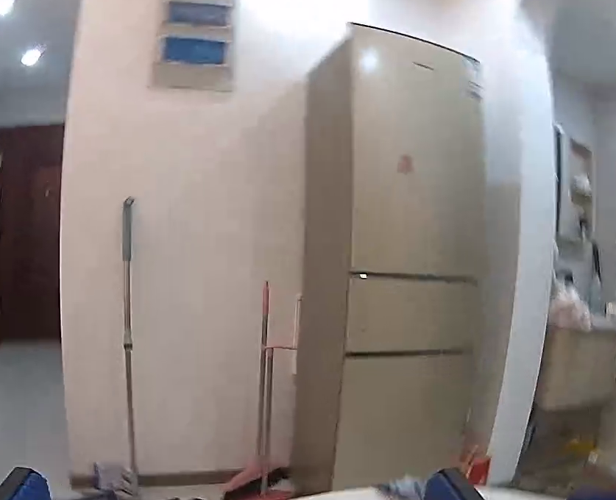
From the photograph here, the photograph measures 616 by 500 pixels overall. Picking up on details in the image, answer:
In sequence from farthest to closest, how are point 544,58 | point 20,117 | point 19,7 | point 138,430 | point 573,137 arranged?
point 20,117 → point 573,137 → point 19,7 → point 544,58 → point 138,430

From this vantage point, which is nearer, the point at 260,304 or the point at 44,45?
the point at 260,304

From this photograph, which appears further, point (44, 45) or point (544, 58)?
point (44, 45)

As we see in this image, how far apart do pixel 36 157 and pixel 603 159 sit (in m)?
4.60

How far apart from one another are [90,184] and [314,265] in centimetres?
89.3

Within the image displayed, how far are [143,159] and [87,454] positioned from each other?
1205 millimetres

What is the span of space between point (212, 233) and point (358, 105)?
0.73 meters

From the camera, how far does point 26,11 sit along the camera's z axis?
2.07m

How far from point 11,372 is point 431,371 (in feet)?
10.15

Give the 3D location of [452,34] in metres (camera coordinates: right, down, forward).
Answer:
(0.761, -1.122, 2.049)

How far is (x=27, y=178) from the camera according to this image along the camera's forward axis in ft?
12.05

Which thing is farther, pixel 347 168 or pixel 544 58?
pixel 544 58

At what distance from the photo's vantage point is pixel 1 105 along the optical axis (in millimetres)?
3543

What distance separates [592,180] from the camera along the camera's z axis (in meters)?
2.46

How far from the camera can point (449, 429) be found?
1.53 metres

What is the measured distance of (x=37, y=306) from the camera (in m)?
3.70

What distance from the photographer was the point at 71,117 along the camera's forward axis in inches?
59.90

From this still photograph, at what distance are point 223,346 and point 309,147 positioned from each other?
2.794ft

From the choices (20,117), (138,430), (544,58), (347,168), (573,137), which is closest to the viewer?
(347,168)

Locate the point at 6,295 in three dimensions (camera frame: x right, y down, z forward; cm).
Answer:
(-284.6, 32.2, 360.5)

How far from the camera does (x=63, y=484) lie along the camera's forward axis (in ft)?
4.96

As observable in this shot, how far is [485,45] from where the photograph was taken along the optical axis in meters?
1.84

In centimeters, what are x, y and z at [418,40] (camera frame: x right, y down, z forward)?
(39.9, -74.0, 142.9)
